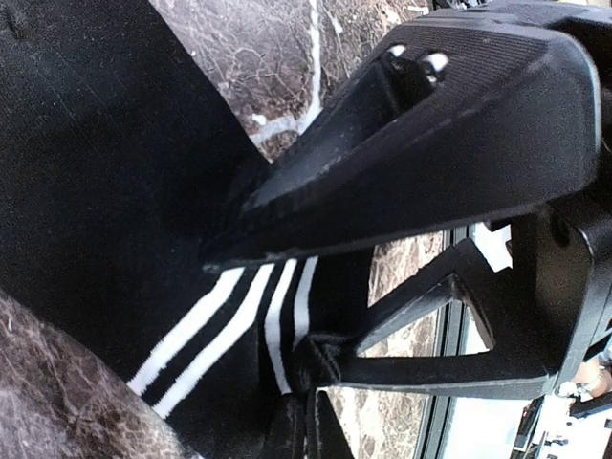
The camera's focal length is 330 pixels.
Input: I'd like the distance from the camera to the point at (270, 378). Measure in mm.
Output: about 102 millimetres
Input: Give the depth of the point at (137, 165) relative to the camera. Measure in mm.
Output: about 77 millimetres
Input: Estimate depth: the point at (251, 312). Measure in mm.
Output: about 98 millimetres
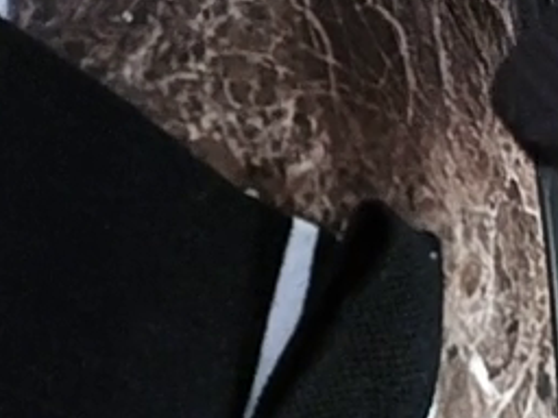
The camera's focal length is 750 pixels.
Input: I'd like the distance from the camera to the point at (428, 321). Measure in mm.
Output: about 115 millimetres
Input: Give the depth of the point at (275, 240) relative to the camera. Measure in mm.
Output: about 106 millimetres
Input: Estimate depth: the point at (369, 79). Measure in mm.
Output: about 125 millimetres
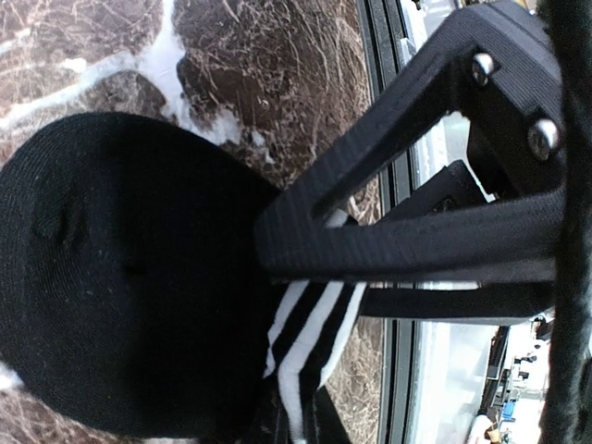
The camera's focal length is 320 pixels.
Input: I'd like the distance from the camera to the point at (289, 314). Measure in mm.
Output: about 85 millimetres
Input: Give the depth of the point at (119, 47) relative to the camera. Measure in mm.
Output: about 63 millimetres
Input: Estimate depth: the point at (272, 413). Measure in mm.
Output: about 67 millimetres
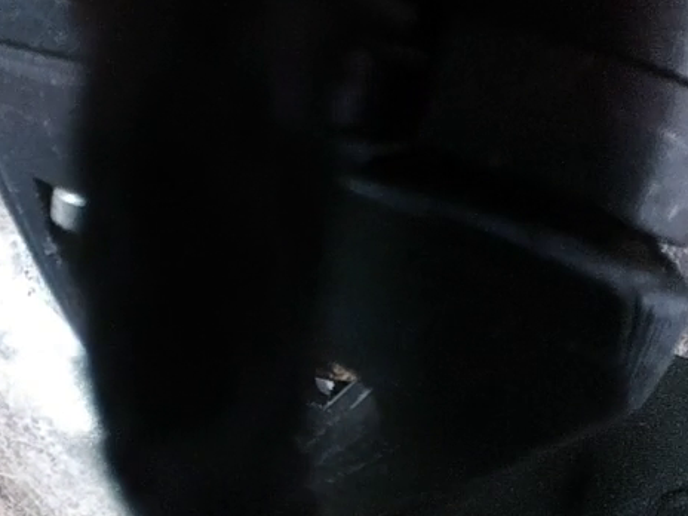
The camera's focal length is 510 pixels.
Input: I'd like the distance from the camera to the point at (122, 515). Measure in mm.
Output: about 91 millimetres
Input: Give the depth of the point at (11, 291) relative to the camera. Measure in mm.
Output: about 84 millimetres
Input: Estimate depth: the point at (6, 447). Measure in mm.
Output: about 87 millimetres
